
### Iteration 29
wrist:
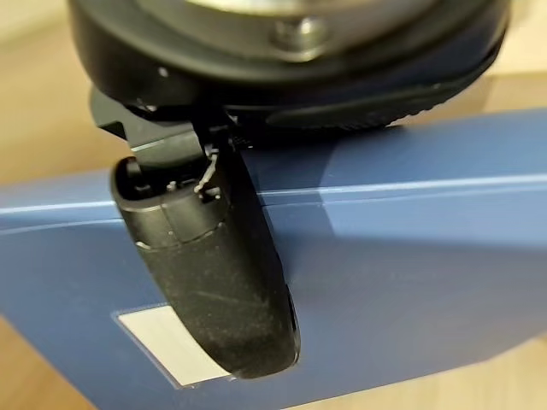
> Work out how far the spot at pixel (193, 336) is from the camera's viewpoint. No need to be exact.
about 7 cm
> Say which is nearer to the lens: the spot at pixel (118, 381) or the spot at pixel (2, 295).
the spot at pixel (2, 295)

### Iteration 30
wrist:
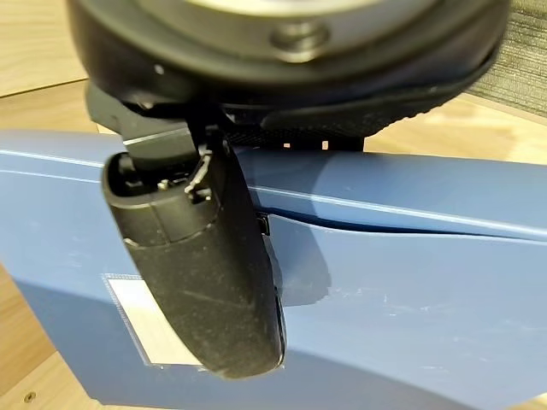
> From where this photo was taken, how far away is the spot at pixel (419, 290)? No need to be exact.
about 10 cm
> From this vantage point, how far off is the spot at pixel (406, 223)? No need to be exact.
about 8 cm

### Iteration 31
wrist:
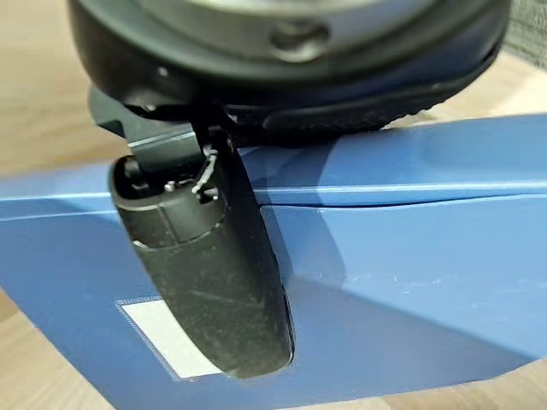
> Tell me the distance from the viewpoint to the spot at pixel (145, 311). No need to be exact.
about 11 cm
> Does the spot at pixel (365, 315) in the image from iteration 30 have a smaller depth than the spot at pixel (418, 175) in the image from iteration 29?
no

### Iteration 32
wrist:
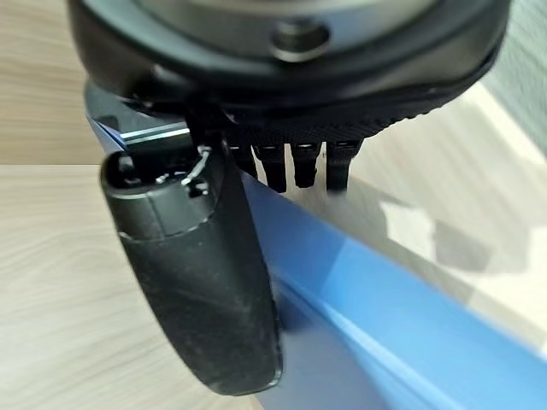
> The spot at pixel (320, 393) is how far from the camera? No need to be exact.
about 11 cm
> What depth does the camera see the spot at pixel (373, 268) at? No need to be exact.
about 9 cm
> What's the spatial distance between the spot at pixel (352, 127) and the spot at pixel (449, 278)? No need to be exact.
about 12 cm
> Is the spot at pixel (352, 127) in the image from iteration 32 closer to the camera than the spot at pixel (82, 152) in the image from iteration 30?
yes
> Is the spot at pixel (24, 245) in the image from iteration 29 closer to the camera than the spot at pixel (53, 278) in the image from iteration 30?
yes
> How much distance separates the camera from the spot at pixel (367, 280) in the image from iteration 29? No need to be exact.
about 10 cm
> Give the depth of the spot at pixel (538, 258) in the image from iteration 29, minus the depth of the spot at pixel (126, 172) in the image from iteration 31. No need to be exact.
3 cm
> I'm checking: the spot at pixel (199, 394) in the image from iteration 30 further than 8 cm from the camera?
yes
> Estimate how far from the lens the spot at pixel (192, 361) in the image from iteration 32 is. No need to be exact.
about 8 cm
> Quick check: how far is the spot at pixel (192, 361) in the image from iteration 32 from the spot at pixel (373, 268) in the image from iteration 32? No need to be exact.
about 7 cm
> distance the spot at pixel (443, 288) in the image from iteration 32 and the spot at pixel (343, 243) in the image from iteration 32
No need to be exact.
about 9 cm
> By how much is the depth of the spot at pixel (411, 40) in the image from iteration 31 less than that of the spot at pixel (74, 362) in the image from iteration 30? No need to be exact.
11 cm
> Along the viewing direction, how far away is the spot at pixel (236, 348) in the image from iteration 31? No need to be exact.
about 8 cm
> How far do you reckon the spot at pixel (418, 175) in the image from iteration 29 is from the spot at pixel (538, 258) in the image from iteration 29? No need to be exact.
about 6 cm
